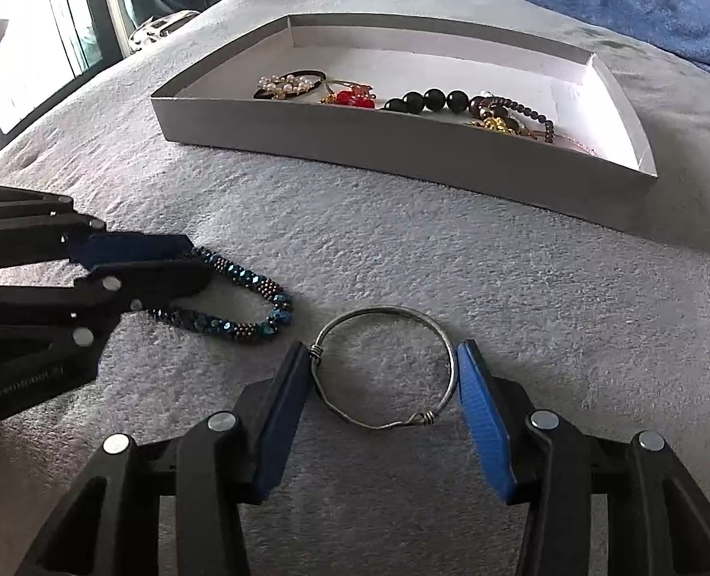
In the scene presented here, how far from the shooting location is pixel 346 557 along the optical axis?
86mm

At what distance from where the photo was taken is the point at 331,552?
0.287ft

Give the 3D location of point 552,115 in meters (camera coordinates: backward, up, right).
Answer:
(-0.211, 0.120, 0.138)

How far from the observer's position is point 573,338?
0.12 metres

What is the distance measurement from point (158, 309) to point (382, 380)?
0.311 feet

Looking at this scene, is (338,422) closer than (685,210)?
Yes

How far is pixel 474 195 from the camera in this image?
16.9cm

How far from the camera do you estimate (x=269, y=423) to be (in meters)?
0.08

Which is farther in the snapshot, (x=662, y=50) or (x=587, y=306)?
(x=662, y=50)

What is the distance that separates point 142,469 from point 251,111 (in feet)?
0.56

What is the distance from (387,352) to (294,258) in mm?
58

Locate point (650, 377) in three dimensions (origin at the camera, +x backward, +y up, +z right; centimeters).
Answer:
(-10.7, -3.8, 11.4)

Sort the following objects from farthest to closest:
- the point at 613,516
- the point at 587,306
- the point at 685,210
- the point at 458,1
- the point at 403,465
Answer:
the point at 458,1 → the point at 685,210 → the point at 587,306 → the point at 403,465 → the point at 613,516

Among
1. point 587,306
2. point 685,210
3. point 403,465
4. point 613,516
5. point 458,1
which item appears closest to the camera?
point 613,516

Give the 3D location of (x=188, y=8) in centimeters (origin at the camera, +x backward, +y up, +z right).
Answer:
(-137.9, 143.9, -91.7)

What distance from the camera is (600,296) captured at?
0.13 metres

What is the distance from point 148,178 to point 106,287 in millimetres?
119

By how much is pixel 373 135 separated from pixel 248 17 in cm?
41.9

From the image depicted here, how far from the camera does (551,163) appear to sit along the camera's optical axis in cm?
13.7

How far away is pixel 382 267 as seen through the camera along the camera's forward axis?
0.484ft

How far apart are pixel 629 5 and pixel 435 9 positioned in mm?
521

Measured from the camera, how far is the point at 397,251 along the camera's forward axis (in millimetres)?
152

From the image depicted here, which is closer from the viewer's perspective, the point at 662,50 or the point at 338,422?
the point at 338,422
